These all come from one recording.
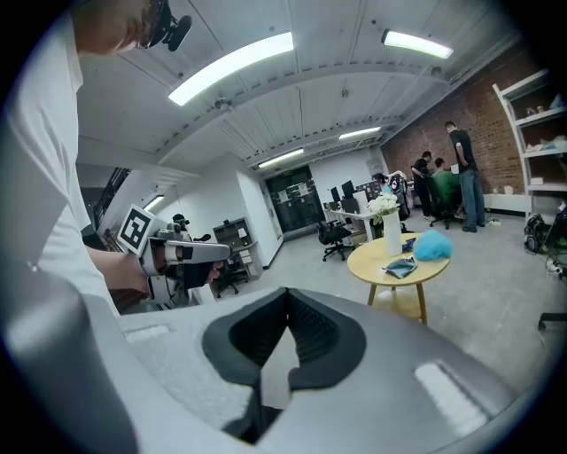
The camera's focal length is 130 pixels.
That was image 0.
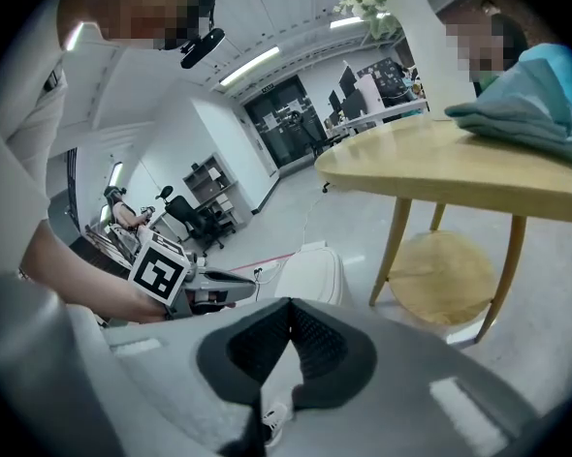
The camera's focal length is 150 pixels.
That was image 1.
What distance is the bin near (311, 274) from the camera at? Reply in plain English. 45 cm from the camera.
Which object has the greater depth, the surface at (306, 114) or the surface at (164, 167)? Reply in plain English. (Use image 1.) Probably the surface at (306, 114).
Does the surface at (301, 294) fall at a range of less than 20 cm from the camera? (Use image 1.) No.
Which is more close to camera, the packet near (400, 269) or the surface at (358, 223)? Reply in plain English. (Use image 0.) The packet near (400, 269) is in front.
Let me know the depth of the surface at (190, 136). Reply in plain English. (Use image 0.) Looks like 156 cm.
